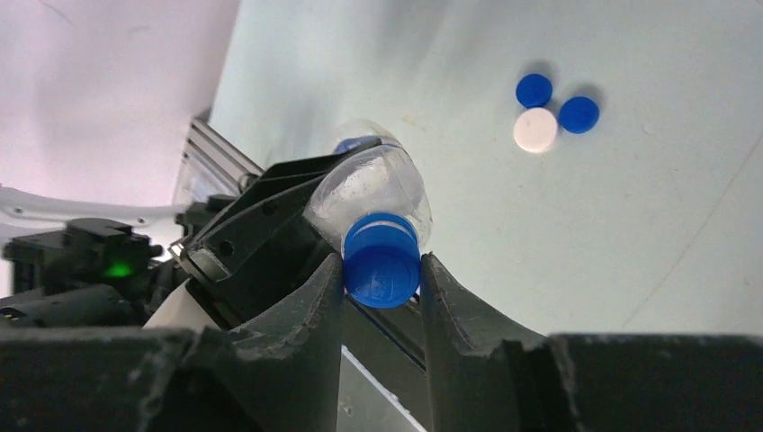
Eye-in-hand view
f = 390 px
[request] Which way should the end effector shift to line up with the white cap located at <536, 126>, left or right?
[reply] right
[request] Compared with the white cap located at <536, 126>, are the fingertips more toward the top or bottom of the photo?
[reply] bottom
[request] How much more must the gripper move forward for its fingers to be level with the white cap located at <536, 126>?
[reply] 20.0 cm
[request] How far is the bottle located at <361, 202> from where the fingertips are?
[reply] 4.3 cm
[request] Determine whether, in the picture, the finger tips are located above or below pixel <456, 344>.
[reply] above
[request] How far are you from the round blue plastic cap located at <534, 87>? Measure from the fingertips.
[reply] 27.2 cm
